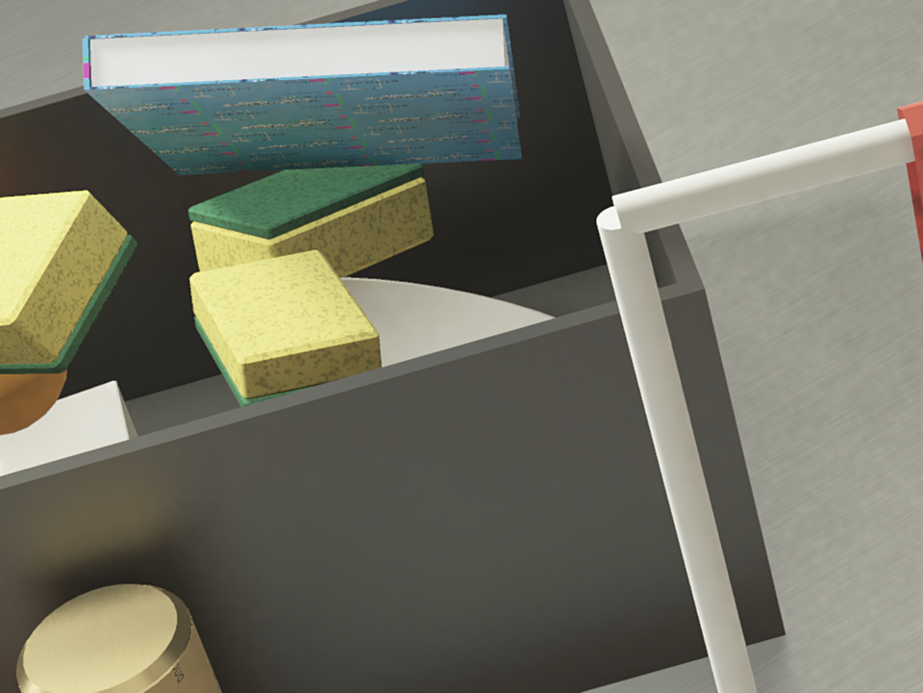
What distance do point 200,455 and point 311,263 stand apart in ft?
0.495

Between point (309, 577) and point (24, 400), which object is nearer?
point (309, 577)

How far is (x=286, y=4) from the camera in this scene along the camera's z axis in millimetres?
1591

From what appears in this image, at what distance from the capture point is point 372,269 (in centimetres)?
124.7

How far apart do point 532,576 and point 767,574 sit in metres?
0.093

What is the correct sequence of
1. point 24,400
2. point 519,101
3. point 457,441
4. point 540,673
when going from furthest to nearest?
point 519,101
point 24,400
point 540,673
point 457,441

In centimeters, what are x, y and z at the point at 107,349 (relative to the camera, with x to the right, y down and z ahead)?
(-17.2, 0.2, 125.2)

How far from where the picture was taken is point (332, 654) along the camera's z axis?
3.269 ft

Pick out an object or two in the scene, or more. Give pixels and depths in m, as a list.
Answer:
- sponge (316,218): 1.114 m

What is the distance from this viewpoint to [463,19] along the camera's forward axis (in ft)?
3.049

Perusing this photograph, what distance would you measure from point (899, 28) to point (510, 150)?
0.346 metres

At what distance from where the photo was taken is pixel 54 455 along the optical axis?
113.9 centimetres

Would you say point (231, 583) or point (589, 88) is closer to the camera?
point (231, 583)

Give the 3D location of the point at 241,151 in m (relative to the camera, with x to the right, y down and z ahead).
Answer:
(-0.094, -0.083, 1.096)

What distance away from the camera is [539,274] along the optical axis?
1261 millimetres

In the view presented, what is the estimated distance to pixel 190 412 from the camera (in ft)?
4.093

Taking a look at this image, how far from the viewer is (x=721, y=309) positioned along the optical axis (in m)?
1.213

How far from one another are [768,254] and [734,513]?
281 mm
